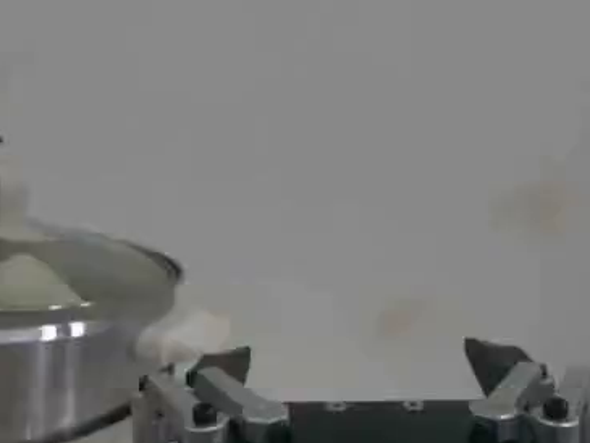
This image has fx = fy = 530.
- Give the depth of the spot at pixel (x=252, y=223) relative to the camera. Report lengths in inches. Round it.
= 28
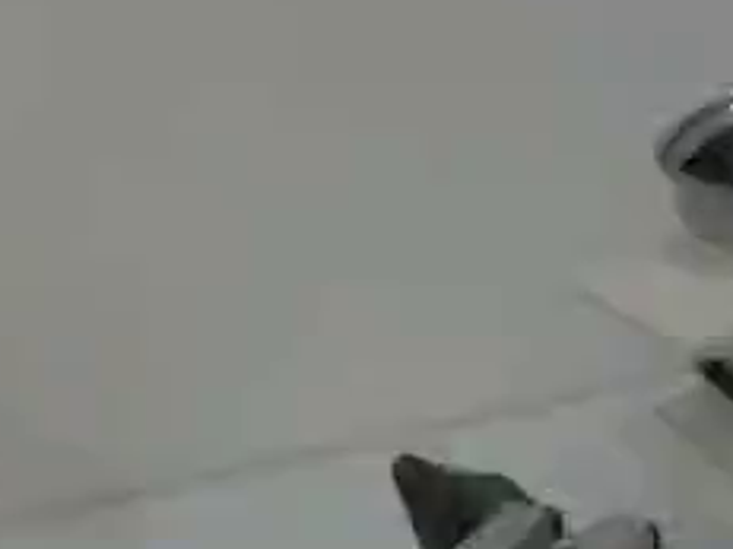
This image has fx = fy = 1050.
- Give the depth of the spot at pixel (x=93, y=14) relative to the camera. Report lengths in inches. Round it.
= 26
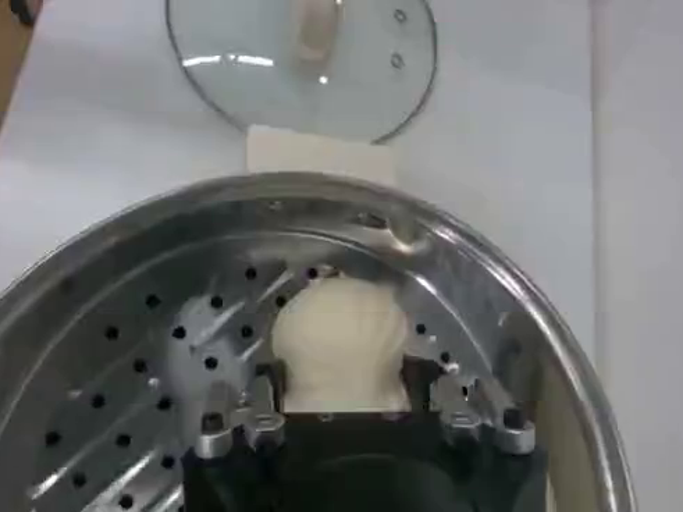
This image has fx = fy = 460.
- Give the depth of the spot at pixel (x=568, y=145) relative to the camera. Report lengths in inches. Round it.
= 21
